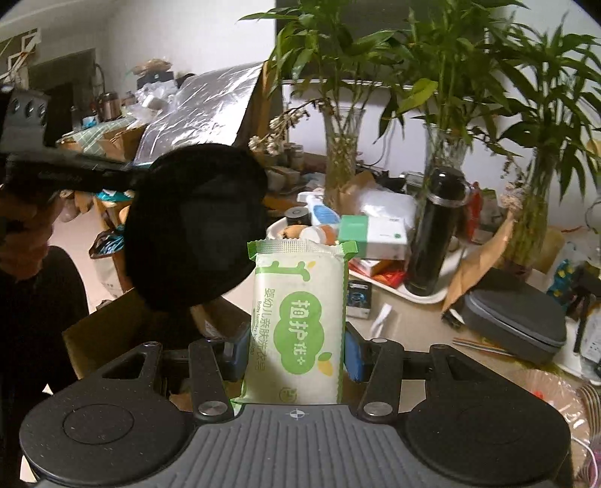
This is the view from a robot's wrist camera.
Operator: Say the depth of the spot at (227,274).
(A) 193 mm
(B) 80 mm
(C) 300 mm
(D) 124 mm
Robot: (A) 193 mm
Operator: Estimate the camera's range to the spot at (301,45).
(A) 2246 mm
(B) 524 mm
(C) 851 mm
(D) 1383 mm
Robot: (B) 524 mm
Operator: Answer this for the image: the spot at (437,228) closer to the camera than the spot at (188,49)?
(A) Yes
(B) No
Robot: (A) Yes
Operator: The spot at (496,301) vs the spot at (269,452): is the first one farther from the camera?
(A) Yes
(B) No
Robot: (A) Yes
